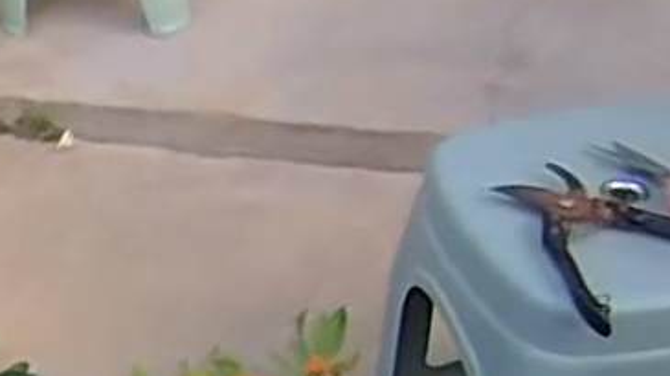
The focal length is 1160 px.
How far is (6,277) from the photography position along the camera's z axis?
1.777 m

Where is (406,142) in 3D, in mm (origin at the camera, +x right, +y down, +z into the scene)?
(123, -79, 2000)

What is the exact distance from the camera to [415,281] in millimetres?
1006

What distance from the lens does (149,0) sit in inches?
100.18

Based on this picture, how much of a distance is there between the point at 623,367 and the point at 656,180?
199 mm

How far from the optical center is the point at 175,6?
2.570 metres

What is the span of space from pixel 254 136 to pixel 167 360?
0.655 metres

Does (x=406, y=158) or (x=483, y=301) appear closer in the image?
(x=483, y=301)

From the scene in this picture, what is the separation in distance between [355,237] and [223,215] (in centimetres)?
21.0

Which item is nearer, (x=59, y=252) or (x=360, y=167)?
(x=59, y=252)

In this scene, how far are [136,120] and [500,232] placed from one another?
1.331 meters

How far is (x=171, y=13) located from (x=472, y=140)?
1.647 meters

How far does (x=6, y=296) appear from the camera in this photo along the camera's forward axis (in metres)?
1.721

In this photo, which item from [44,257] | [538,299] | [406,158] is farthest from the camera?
[406,158]

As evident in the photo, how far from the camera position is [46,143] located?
216.2 cm

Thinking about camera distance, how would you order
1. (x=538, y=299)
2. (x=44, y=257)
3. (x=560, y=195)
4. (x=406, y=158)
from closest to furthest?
1. (x=538, y=299)
2. (x=560, y=195)
3. (x=44, y=257)
4. (x=406, y=158)

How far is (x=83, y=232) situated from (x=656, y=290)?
122.6cm

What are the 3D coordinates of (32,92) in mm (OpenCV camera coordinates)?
(-577, -182, 2211)

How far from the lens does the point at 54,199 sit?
1990 mm

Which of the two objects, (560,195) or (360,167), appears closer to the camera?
(560,195)

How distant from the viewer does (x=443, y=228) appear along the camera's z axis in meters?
0.967

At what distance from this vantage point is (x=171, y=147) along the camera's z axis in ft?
6.873

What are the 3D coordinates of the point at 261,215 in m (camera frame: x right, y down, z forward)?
(-0.114, 0.043, 1.789)
